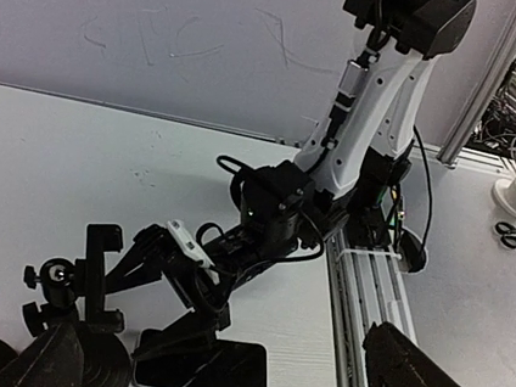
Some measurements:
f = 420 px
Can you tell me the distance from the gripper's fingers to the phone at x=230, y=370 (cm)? around 38cm
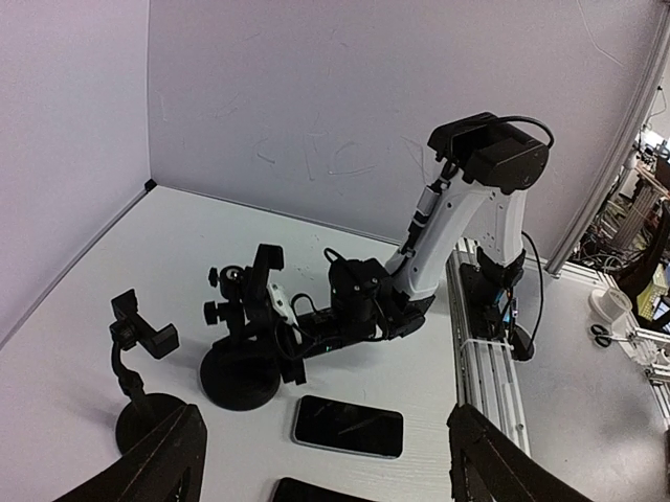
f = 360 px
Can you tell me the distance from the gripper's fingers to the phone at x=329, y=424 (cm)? around 38cm
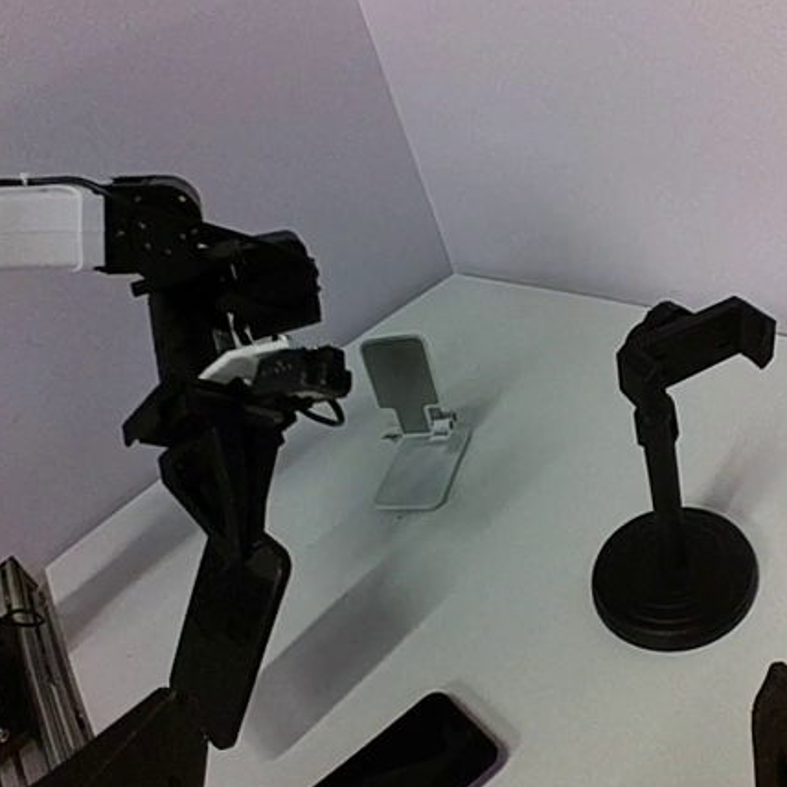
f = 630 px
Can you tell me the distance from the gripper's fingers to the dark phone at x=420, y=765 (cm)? around 29cm
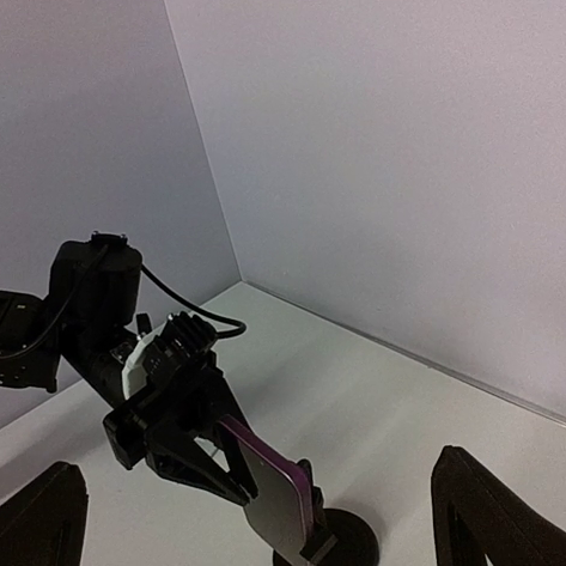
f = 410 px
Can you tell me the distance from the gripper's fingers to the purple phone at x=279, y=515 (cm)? around 17cm
